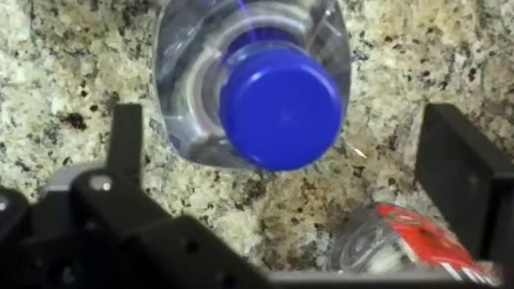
Question: Let's figure out how wide the blue cap is.
Answer: about 2.8 cm

Question: How far into the scene is the granite counter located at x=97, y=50, counting from the camera?
Answer: about 33.5 cm

Question: Give me the range from the camera to the red-labelled bottle.
Answer: about 30.0 cm

